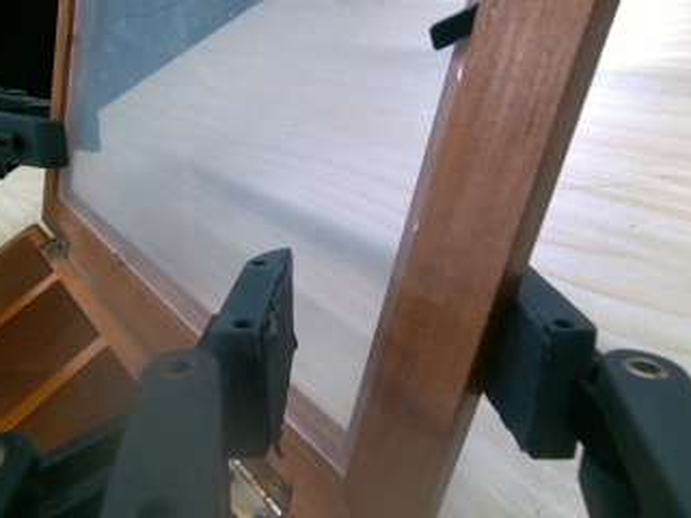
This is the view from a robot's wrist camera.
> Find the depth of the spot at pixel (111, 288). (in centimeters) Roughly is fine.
19cm
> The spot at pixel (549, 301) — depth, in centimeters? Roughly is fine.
8cm
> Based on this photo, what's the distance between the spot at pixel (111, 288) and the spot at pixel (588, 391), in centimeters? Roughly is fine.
17cm
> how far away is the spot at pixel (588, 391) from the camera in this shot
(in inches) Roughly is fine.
3in
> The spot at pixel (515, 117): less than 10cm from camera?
Yes
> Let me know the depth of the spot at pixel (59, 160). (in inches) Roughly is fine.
9in
